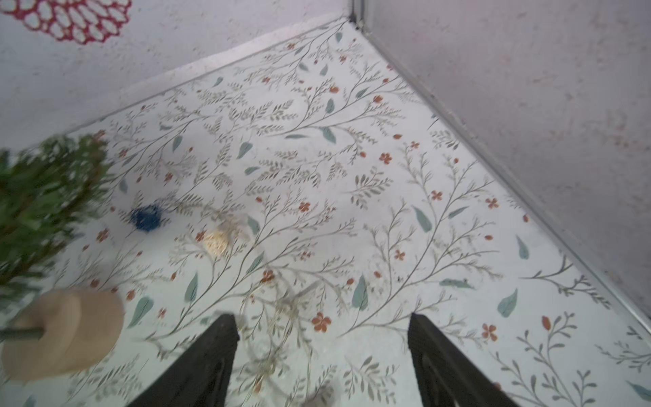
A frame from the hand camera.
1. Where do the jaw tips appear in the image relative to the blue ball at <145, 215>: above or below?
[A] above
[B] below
[B]
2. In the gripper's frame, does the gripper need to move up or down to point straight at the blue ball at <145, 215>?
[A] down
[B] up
[A]
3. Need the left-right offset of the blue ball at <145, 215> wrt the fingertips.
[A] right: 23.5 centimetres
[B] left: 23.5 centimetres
[B]
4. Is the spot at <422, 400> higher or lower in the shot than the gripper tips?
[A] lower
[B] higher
[A]
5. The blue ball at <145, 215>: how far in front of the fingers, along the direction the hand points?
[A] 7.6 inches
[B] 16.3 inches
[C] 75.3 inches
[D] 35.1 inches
[A]
